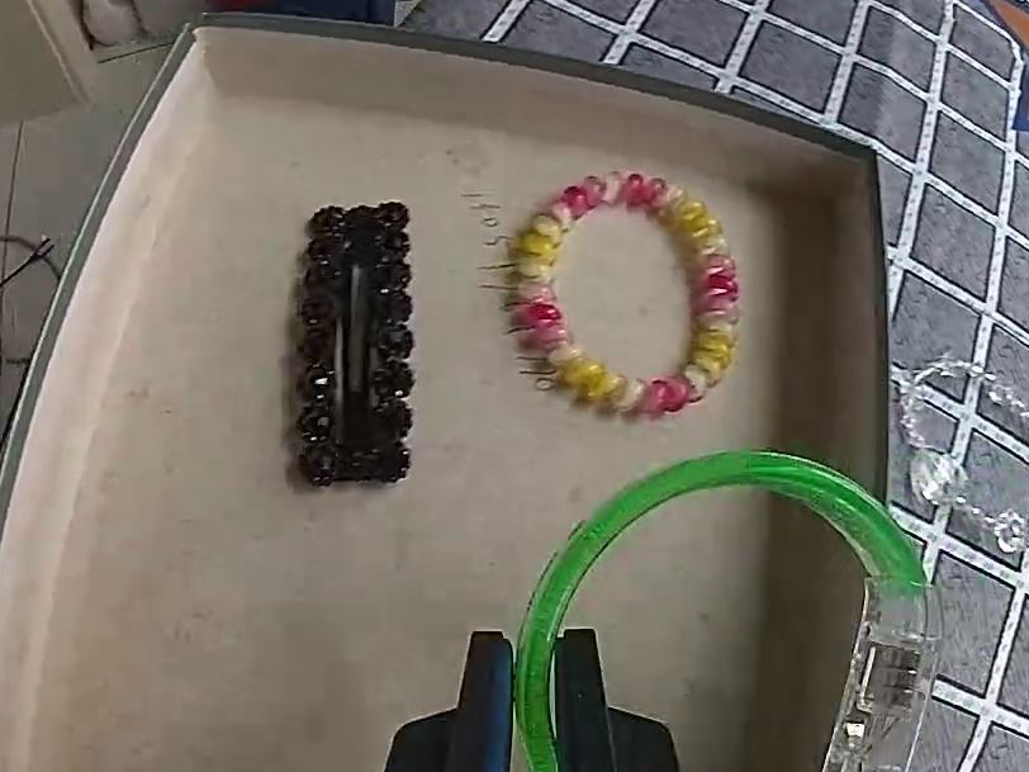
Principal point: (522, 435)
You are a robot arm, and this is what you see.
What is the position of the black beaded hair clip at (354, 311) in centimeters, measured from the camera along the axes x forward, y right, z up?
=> (20.2, -4.8, 3.8)
